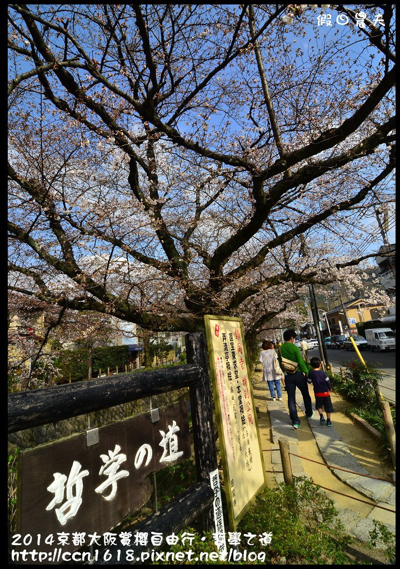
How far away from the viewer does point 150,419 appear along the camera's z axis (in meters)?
2.02

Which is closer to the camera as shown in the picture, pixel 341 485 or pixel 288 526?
pixel 288 526

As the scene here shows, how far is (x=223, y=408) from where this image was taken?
278cm

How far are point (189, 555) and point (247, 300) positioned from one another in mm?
12899

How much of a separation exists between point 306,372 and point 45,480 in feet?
22.4

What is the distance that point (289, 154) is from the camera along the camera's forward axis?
4328 mm

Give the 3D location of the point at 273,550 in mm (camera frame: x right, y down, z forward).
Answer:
(732, 2651, 2652)

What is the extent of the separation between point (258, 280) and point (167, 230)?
471 centimetres

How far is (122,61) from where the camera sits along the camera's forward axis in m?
5.09

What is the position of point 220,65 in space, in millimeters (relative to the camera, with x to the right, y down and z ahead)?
(374, -3931, 4781)

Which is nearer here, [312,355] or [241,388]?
[241,388]

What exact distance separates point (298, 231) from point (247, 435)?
518 cm

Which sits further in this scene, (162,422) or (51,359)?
(51,359)

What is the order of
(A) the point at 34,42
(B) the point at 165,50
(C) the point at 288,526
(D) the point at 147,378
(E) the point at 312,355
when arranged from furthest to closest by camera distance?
1. (E) the point at 312,355
2. (B) the point at 165,50
3. (A) the point at 34,42
4. (C) the point at 288,526
5. (D) the point at 147,378

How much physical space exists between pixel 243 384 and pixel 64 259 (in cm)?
494

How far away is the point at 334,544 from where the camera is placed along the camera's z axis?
9.29ft

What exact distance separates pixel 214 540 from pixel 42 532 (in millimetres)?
1384

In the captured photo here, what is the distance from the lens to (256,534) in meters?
2.82

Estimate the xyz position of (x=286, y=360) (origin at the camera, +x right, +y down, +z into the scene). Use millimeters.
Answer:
(2238, 1979, 6906)

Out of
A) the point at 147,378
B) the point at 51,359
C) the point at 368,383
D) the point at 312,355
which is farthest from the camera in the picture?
the point at 312,355

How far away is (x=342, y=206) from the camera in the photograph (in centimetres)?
633

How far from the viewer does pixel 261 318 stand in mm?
14352

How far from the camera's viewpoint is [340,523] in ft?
10.4
